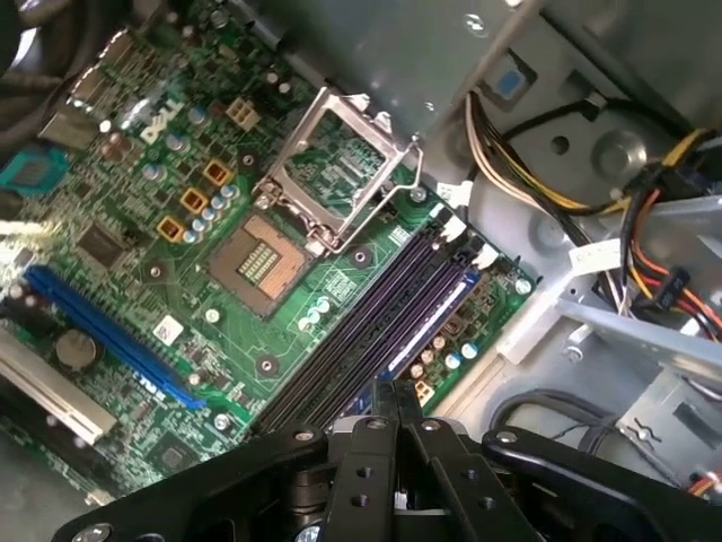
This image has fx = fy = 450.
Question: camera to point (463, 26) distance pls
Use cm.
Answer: about 10.2 centimeters

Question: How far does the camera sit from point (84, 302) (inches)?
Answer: about 8.9 inches

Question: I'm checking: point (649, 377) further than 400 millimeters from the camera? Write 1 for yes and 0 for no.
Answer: 0

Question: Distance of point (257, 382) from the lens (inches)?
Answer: about 9.2 inches

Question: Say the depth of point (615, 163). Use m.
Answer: about 0.236 meters

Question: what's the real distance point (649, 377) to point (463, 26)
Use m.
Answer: about 0.216 meters

